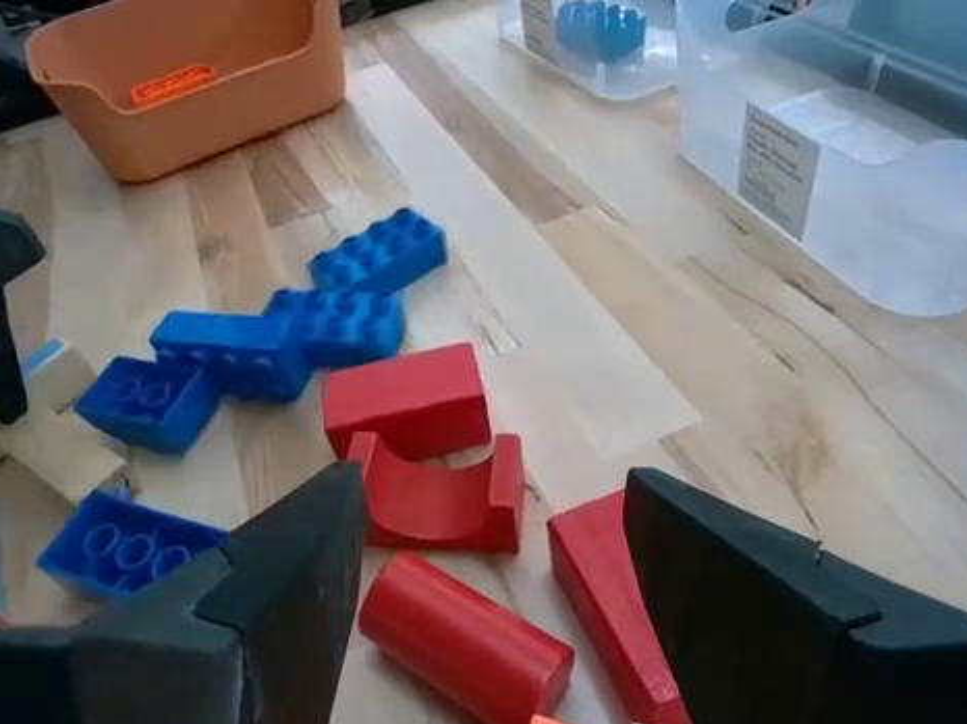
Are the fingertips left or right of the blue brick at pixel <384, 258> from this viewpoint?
Right
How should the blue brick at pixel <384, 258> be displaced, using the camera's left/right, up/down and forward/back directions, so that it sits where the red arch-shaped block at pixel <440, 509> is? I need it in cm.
Right 2.8 cm, then down 10.5 cm, then back 9.4 cm
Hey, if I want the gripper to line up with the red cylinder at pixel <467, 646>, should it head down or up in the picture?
Down
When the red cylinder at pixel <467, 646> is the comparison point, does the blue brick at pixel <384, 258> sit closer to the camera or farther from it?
Farther
